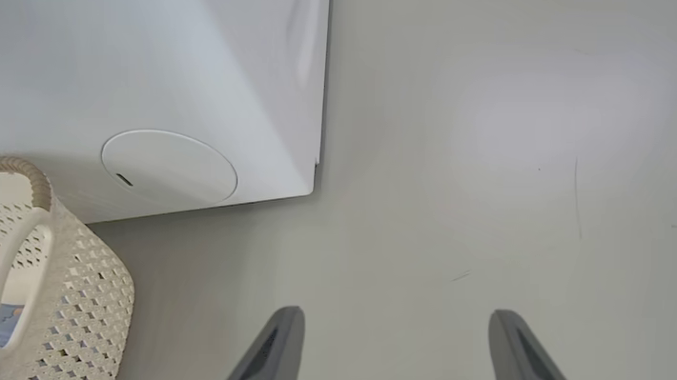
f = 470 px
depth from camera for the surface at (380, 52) 56.5 cm
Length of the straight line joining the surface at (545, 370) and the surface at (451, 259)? 32.7 cm
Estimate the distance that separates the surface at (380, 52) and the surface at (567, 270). 32.9 cm
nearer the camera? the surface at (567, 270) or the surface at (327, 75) The surface at (567, 270)
